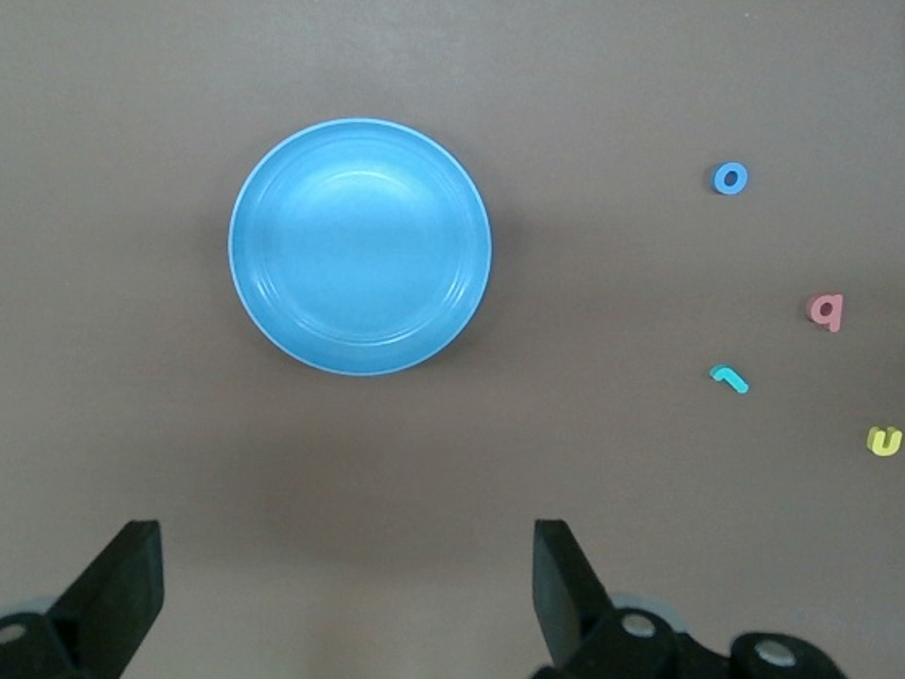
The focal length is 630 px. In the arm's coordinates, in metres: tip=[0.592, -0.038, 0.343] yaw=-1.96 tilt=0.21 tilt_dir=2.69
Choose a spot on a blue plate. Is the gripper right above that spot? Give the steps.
Blue plate: at (360, 248)
Where the gripper would land: (381, 244)
Gap right in the picture ~ -0.017 m
Gap up in the picture ~ -0.003 m
Picture right, in the arm's axes = (cos(yaw), sin(yaw)) = (cos(-1.96), sin(-1.96)) = (-0.379, -0.925)
Picture up, in the arm's axes = (-sin(yaw), cos(yaw)) = (0.925, -0.379)
Move = gap right * picture right + gap up * picture up = -0.017 * (-0.379, -0.925) + (-0.003) * (0.925, -0.379) = (0.004, 0.017) m
Goal = tip + move = (0.592, -0.038) + (0.004, 0.017) = (0.596, -0.021) m
Distance to move = sqrt(0.004**2 + 0.017**2) = 0.017 m
Lined up (within 0.02 m)? 0.017 < 0.02, so yes
